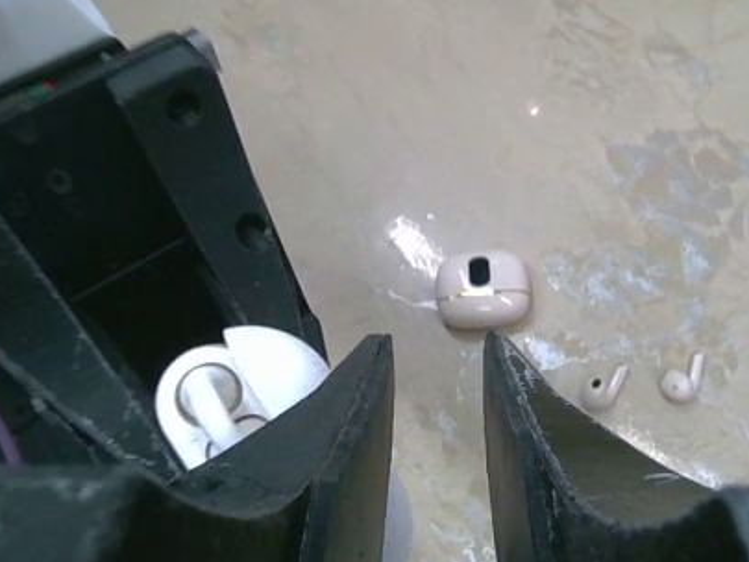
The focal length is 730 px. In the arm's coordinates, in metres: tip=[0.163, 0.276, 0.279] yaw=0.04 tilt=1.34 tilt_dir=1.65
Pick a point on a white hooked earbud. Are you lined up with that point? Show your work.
White hooked earbud: at (679, 385)
Going straight down, the gripper lands at: (526, 517)
Offset right in the image ≈ 0.086 m
Offset up in the image ≈ 0.063 m
Image right, in the arm's axes = (cos(yaw), sin(yaw)) = (cos(0.04), sin(0.04)) = (0.999, 0.040)
Image up, in the arm's axes = (-sin(yaw), cos(yaw)) = (-0.040, 0.999)
Move = offset right × image right + offset up × image up = 0.086 × (0.999, 0.040) + 0.063 × (-0.040, 0.999) = (0.083, 0.066) m
Target = tip + move = (0.163, 0.276) + (0.083, 0.066) = (0.246, 0.342) m
Length of the move = √(0.083² + 0.066²) = 0.106 m
Lined up (within 0.02 m)? 0.106 ≥ 0.02, so no
